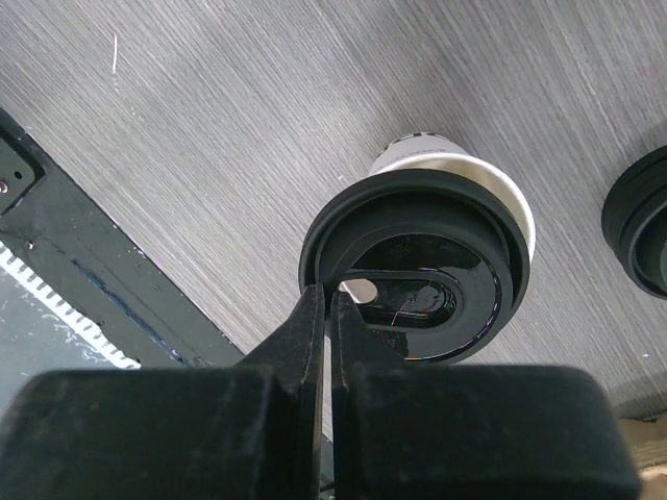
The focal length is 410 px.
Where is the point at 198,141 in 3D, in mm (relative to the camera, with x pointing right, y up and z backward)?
(-96, 76, -286)

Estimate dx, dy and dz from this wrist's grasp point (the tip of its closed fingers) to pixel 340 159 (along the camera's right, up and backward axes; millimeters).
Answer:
(6, 79, -130)

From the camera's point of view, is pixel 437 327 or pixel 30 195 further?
pixel 30 195

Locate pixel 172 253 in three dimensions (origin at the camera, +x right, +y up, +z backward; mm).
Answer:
(-134, -3, -335)

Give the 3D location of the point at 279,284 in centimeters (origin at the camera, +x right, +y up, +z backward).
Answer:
(-4.5, -2.9, -33.6)

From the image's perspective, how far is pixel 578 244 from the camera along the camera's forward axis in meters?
0.285

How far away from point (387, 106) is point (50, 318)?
36.5 centimetres

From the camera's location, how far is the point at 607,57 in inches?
9.06

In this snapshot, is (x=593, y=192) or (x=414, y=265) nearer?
(x=414, y=265)

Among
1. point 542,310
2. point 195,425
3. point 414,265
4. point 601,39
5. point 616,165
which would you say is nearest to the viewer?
point 195,425

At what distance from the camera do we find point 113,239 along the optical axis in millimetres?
336

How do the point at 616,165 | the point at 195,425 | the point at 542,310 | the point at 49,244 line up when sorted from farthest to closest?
the point at 49,244 > the point at 542,310 > the point at 616,165 > the point at 195,425

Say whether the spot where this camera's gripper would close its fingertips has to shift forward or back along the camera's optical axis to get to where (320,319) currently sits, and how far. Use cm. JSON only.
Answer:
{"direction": "back", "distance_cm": 4.0}

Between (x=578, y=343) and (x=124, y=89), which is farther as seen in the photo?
(x=578, y=343)

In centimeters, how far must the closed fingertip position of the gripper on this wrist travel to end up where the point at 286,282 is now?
18.8

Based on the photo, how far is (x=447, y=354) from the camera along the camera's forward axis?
0.155 metres

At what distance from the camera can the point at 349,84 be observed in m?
0.256

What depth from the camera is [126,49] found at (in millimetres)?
263

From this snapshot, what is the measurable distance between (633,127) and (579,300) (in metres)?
0.128

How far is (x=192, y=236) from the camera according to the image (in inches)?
12.79

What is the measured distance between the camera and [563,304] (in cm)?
30.9

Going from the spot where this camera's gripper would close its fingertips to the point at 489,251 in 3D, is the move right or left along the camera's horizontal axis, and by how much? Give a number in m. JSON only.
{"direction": "right", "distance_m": 0.052}

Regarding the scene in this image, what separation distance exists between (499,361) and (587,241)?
12.3 cm

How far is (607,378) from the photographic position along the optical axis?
337 millimetres

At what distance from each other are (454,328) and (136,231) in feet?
0.910

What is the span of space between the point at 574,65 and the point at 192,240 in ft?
0.943

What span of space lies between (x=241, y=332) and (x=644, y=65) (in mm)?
344
